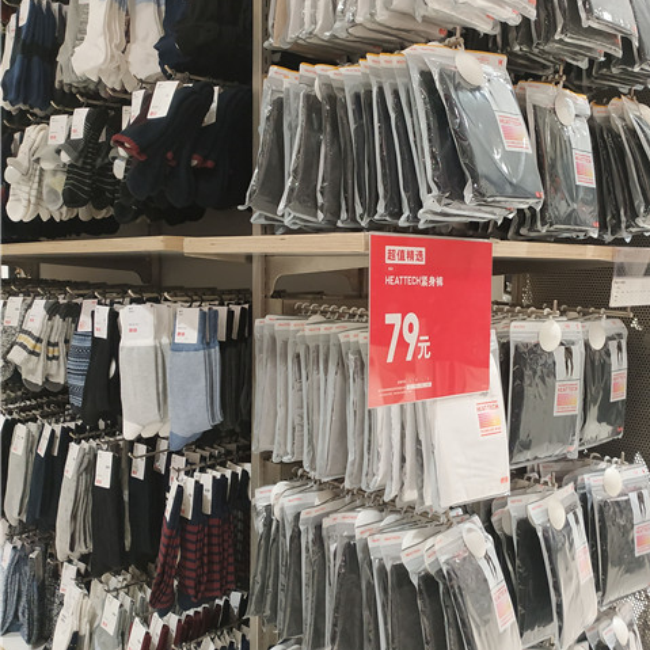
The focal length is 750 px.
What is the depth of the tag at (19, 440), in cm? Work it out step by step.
Opposite edges: (22, 424), (15, 454)
Physical span ≈ 8.5 cm
Span in the image = √((22 - 15)² + (454 - 424)²) = 31 px
Distance = focal length · physical span / span in the image = 750 · 8.5 / 31 = 205.6 cm
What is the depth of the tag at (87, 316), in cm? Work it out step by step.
Opposite edges: (89, 300), (83, 332)
Physical span ≈ 7.5 cm
Span in the image = √((89 - 83)² + (332 - 300)²) = 33 px
Distance = focal length · physical span / span in the image = 750 · 7.5 / 33 = 170.5 cm
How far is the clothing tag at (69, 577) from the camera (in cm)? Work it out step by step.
Opposite edges: (67, 562), (65, 595)
Physical span ≈ 7.5 cm
Span in the image = √((67 - 65)² + (595 - 562)²) = 33 px
Distance = focal length · physical span / span in the image = 750 · 7.5 / 33 = 170.5 cm
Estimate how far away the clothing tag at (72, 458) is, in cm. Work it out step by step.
Opposite edges: (76, 443), (68, 479)
Physical span ≈ 8.4 cm
Span in the image = √((76 - 68)² + (479 - 443)²) = 37 px
Distance = focal length · physical span / span in the image = 750 · 8.4 / 37 = 170.3 cm
